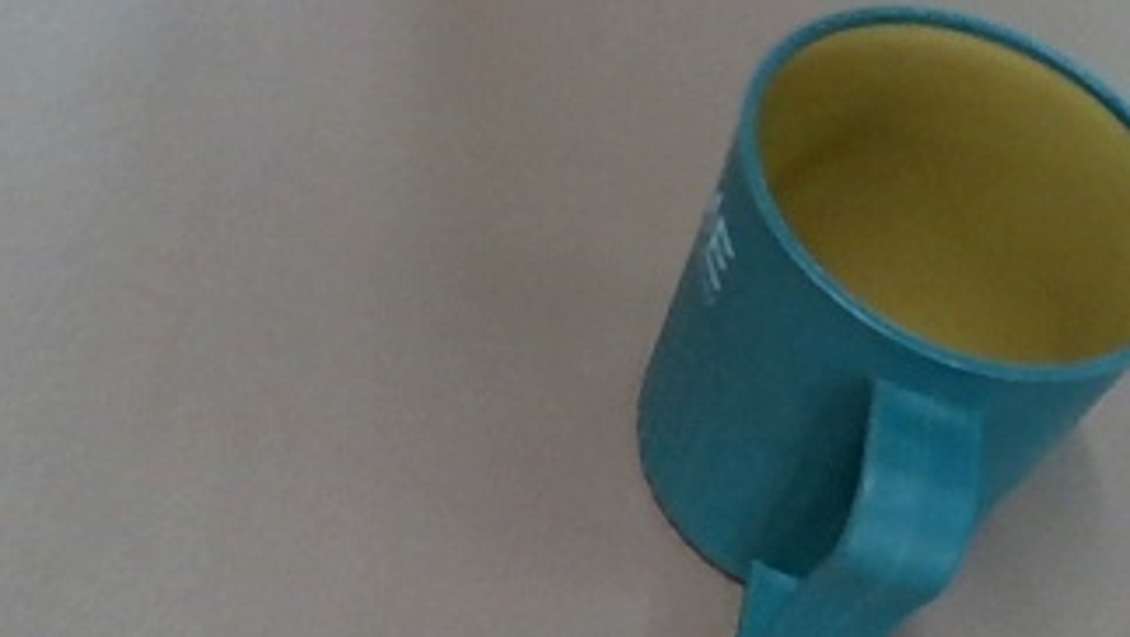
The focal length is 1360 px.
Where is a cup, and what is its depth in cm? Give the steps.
Pixel: (946, 243)
Edge pixels: (675, 526), (1077, 69)
Size in the image = sqrt((1077 - 675)**2 + (526 - 69)**2) = 609 px
Physical size ~ 11.5 cm
Distance = focal length * physical size / size in the image = 1360 * 11.5 / 609 = 25.7 cm
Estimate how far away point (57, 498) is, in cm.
26.1
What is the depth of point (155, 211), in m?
0.311
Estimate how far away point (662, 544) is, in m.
0.275
